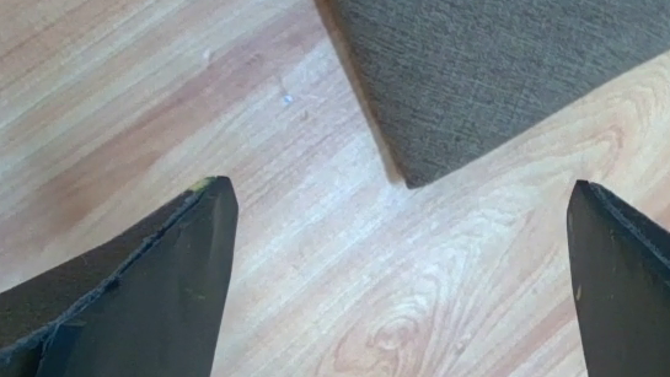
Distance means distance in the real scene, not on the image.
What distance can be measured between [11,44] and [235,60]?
6.1 cm

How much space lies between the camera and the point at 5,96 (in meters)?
0.22

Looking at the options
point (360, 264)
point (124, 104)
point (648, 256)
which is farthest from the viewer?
point (360, 264)

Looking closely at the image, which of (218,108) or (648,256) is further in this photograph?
(218,108)

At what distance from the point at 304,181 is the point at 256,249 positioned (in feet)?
0.08

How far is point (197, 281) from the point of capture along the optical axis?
126 millimetres

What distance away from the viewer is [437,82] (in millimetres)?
251

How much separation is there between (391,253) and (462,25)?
0.08 m

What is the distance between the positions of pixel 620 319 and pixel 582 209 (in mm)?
29

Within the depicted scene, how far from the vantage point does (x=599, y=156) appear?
0.950 ft

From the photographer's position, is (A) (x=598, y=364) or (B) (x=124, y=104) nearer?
(A) (x=598, y=364)

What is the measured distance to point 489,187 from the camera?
27.6 centimetres

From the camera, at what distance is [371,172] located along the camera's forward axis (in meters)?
0.26

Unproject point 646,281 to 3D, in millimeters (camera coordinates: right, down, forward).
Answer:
(40, 12, 100)

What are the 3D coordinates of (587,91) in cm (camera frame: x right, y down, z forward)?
(8.5, -3.3, 26.2)

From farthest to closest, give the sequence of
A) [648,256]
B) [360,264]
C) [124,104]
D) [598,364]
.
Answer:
[360,264]
[124,104]
[598,364]
[648,256]

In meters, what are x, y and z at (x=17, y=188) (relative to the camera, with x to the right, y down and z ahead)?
(-0.085, -0.001, 0.226)

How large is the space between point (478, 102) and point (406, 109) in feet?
0.08

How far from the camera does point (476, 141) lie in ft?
0.82

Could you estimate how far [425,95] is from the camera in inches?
9.84

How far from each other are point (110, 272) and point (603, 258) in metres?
0.07

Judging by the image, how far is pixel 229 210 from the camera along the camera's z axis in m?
0.15
